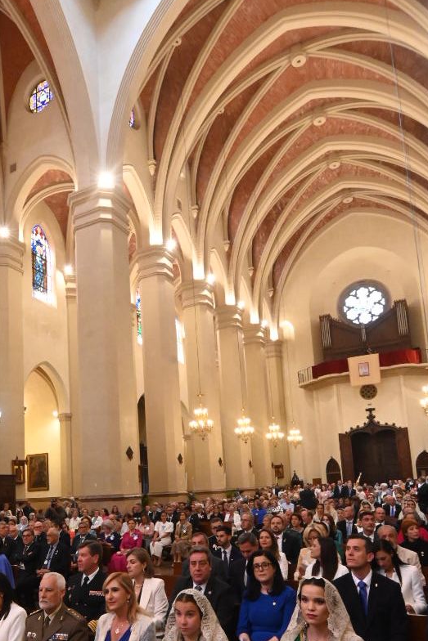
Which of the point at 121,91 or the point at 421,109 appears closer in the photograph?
the point at 121,91

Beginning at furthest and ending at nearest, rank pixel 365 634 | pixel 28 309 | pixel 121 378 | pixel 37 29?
1. pixel 28 309
2. pixel 37 29
3. pixel 121 378
4. pixel 365 634

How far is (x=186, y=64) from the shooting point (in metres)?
16.3

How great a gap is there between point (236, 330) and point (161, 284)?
6744mm

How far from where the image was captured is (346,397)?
25.6m

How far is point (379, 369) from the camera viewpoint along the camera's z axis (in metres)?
24.4

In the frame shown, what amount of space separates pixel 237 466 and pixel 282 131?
1092 centimetres

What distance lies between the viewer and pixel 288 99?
19651 mm

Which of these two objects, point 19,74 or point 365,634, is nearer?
point 365,634

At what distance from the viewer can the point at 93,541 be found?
15.3 feet

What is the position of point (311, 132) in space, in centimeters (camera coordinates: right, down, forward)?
(319, -618, 2247)

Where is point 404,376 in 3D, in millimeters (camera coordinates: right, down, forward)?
(7450, 2394, 24868)

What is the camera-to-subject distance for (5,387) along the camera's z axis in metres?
13.8

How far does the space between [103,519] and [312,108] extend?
16309 millimetres

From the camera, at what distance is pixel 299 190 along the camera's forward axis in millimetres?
25247

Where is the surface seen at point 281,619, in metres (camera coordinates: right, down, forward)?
(0.38, 1.69, 3.25)

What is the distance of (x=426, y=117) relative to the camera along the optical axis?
57.7 ft

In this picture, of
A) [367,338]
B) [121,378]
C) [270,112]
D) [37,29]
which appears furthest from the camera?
[367,338]

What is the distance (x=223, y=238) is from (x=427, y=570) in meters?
18.2

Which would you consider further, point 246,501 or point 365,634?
point 246,501

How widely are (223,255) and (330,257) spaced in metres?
7.56

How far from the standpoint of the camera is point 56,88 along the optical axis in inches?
531

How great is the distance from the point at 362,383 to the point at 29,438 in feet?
43.2
